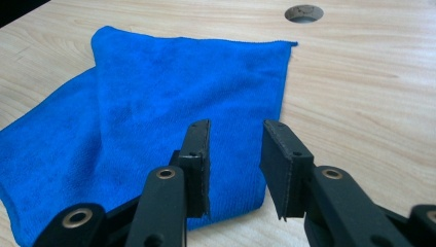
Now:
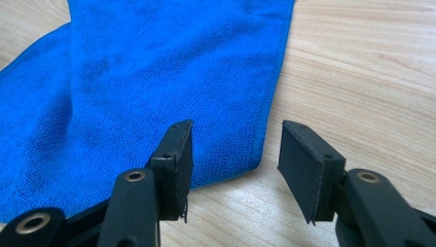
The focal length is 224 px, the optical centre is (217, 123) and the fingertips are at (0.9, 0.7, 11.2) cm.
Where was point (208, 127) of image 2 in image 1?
[219, 172]
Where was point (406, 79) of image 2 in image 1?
[378, 135]
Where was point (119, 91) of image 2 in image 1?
[141, 135]
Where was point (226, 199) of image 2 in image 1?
[235, 234]
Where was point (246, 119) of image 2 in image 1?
[251, 167]
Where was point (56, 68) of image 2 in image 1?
[82, 110]
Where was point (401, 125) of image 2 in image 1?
[374, 174]
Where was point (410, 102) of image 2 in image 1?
[381, 154]
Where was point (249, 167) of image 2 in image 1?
[254, 207]
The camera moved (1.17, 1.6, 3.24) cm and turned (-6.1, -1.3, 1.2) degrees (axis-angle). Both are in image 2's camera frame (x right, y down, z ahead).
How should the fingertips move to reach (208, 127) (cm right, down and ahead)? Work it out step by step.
In image 1: (219, 172)
Lens distortion: small
With the camera's turn undone = (219, 172) rotated by (6.1, 1.3, -1.2) degrees = (225, 147)
Parallax in y = 147 - 127 = 20 px
Pixels from centre = 147 - 123 = 24 px
Depth = (focal length · move down - pixels from centre · move ahead) / parallax = (224 · 1.6 - 24 · 3.24) / 20 = (358.4 - 77.76) / 20 = 280.64 / 20 = 14.0 cm
Right of the camera = (x - centre x) · depth / focal length = (208 - 217) · 14.0 / 224 = -0.6 cm
Down from the camera = (y - centre y) · depth / focal length = (127 - 123) · 14.0 / 224 = 0.2 cm
Offset = (right, down, depth) - fingertips = (-0.6, 0.2, 14.0) - (0.9, 0.7, 11.2) = (-1.5, -0.5, 2.8) cm
Between the fingers? no
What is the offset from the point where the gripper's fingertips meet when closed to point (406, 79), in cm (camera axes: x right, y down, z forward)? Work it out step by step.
In image 1: (378, 135)
Lens distortion: small
With the camera's turn undone = (378, 135) rotated by (6.1, 1.3, -1.2) degrees = (386, 108)
Parallax in y = 108 - 79 = 29 px
Pixels from centre = 108 - 123 = -15 px
Depth = (focal length · move down - pixels from centre · move ahead) / parallax = (224 · 1.6 - (-15) · 3.24) / 29 = (358.4 - (-48.6)) / 29 = 407 / 29 = 14.0 cm
Right of the camera = (x - centre x) · depth / focal length = (406 - 217) · 14.0 / 224 = 11.8 cm
Down from the camera = (y - centre y) · depth / focal length = (79 - 123) · 14.0 / 224 = -2.8 cm
Offset = (right, down, depth) - fingertips = (11.8, -2.8, 14.0) - (0.9, 0.7, 11.2) = (10.9, -3.5, 2.8) cm
Between the fingers? no
